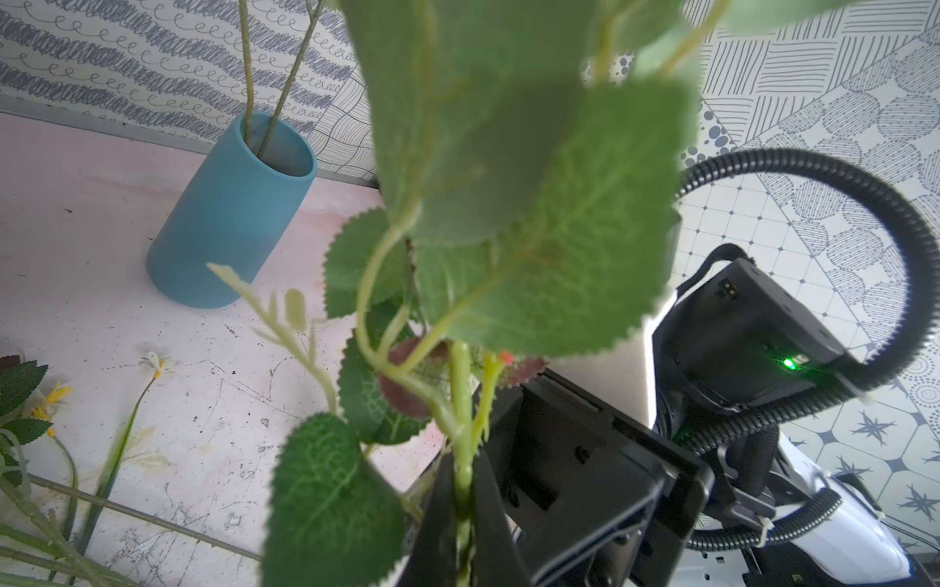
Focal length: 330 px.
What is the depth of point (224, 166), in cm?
27.0
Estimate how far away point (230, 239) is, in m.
0.31
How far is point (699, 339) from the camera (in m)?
0.17
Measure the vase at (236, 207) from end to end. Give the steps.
Actual size ≈ 21.7 cm
Edge pixels: (176, 301), (289, 126)
Size in the image = √((289 − 176)² + (301 − 126)²) = 208 px
